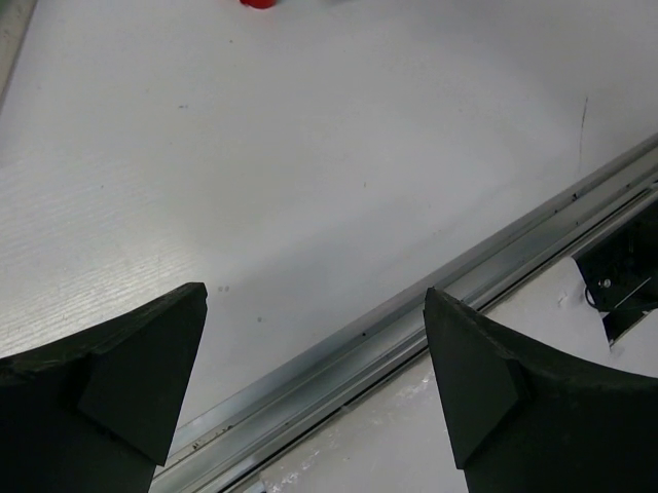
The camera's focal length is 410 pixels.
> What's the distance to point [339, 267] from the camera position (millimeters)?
378 millimeters
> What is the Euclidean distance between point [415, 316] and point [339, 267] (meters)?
0.098 meters
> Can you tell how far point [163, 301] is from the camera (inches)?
4.8 inches
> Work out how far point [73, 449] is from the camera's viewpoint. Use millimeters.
75 millimeters
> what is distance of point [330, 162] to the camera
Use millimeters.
384 millimeters
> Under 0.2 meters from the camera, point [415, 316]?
No
